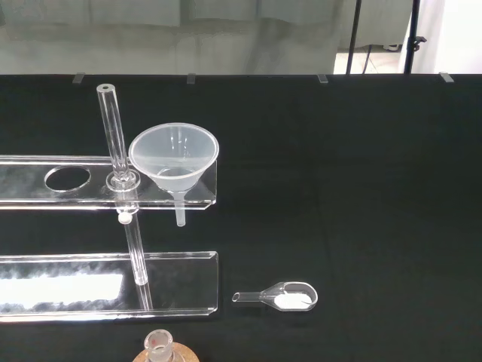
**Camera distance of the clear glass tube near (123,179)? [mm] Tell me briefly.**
483 millimeters.

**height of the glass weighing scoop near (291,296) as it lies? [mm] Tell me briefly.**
Its top is 19 millimeters up.

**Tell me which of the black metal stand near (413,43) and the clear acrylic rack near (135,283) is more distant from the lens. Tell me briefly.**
The black metal stand is the farther one.

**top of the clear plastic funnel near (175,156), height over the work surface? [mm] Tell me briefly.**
Its top is 219 millimeters up.

